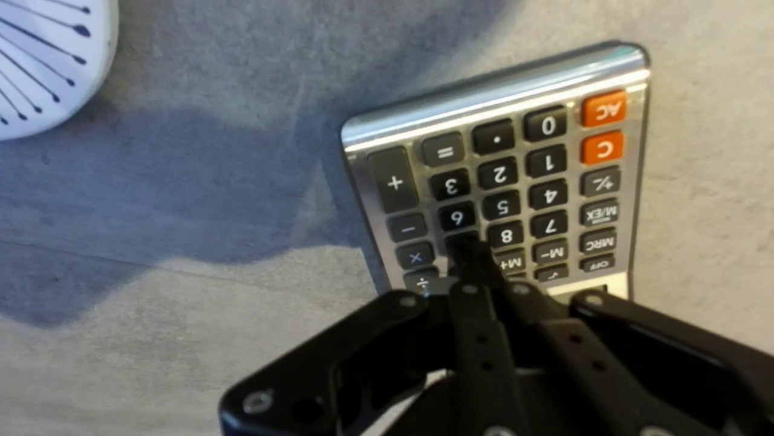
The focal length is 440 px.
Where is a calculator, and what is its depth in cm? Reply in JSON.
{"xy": [498, 161], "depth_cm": 15.1}
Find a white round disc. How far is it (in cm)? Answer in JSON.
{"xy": [57, 32], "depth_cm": 12.6}
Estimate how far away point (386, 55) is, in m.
0.139
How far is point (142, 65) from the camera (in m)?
0.137
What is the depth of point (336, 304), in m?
0.209
